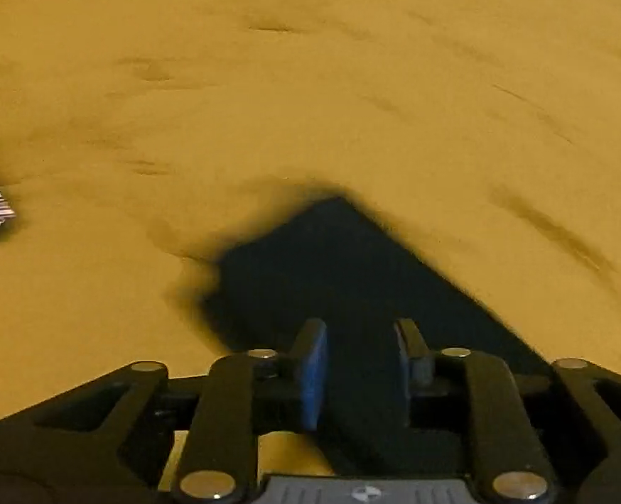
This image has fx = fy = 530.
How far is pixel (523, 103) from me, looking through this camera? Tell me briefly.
From the lens, pixel (523, 103) is about 47.3 cm away.
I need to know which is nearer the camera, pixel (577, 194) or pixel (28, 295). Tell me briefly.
Of pixel (28, 295) and pixel (577, 194), the one nearer the lens is pixel (28, 295).
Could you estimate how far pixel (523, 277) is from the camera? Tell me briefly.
In camera coordinates, pixel (523, 277) has a depth of 33.3 cm.
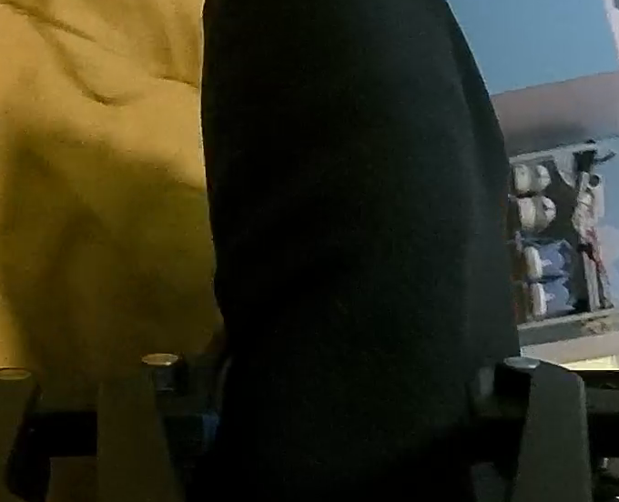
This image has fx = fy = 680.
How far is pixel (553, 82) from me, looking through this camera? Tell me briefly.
From the lens, pixel (553, 82) is about 153.6 cm away.
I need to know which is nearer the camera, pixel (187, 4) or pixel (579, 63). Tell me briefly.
Of pixel (579, 63) and pixel (187, 4), the one nearer the lens is pixel (187, 4).
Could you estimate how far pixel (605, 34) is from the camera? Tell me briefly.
In camera coordinates, pixel (605, 34) has a depth of 148.4 cm.
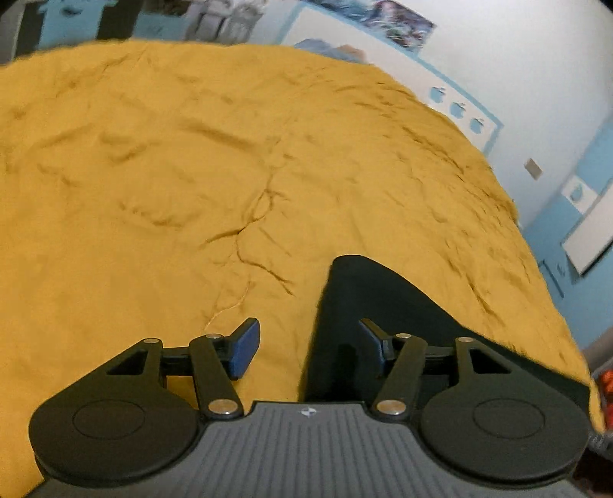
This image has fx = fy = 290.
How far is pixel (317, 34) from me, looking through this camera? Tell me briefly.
From the lens, pixel (317, 34) is about 140.1 cm away.
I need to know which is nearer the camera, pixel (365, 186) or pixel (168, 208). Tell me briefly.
Of pixel (168, 208) and pixel (365, 186), the one nearer the lens is pixel (168, 208).
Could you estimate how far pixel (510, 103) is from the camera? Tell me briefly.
In camera coordinates, pixel (510, 103) has a depth of 137.0 cm.
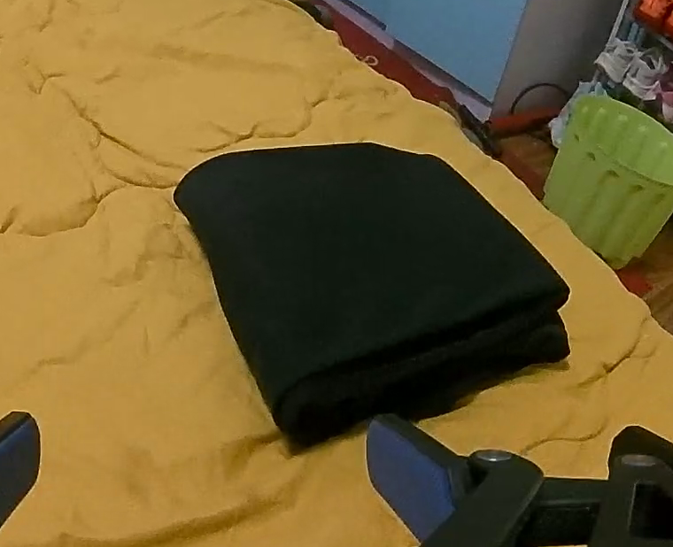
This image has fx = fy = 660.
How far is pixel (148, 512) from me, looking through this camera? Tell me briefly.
From the lens, pixel (148, 512) is about 27.3 cm away.
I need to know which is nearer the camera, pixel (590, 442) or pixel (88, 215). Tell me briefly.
Of pixel (88, 215) and pixel (590, 442), the one nearer the lens is pixel (590, 442).
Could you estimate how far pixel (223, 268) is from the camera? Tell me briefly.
In camera coordinates, pixel (223, 268) has a depth of 35.9 cm.
